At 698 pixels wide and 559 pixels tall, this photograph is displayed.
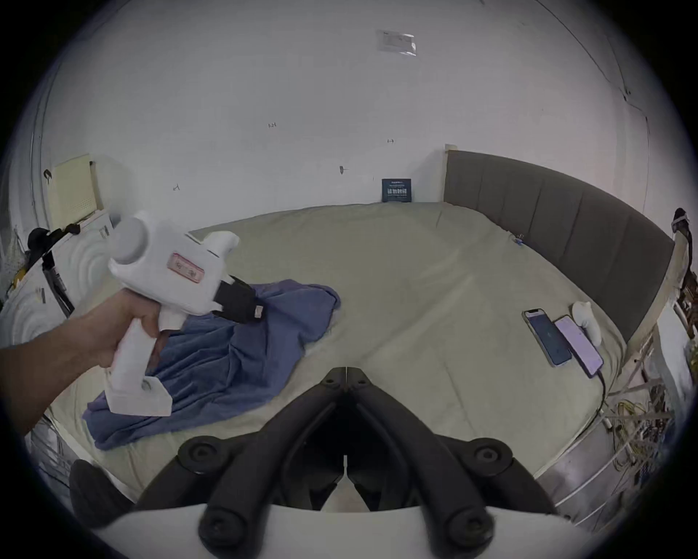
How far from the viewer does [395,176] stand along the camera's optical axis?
1.047 metres

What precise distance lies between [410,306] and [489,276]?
0.238m

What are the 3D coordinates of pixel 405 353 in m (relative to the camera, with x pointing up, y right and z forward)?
(-0.114, 0.088, 0.303)

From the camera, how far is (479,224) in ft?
2.183

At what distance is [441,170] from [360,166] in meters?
0.487

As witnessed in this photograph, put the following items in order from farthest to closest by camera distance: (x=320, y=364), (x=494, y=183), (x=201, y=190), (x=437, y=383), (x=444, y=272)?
(x=201, y=190) > (x=494, y=183) > (x=444, y=272) > (x=320, y=364) > (x=437, y=383)

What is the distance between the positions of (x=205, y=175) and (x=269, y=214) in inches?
18.29

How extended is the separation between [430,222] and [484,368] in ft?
1.960

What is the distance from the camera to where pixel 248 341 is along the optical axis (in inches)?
11.37

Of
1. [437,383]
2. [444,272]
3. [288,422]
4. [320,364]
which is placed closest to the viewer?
[288,422]

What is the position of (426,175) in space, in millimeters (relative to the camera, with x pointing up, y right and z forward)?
(610, 454, 1054)

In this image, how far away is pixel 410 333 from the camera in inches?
13.11

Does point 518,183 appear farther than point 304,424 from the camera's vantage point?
Yes

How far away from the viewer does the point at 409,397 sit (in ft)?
0.802

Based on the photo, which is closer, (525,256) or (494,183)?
(525,256)

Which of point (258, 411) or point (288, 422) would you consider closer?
point (288, 422)

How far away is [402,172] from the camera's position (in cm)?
103.9

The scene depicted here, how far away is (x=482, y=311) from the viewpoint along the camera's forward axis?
1.162ft

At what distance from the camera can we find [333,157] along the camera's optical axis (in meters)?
0.949

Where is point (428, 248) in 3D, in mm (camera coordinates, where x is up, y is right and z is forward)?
(92, 228, 562)

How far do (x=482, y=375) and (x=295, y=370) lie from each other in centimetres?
28.8

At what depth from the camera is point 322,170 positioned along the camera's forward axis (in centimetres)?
97.9

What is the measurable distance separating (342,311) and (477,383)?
265 mm
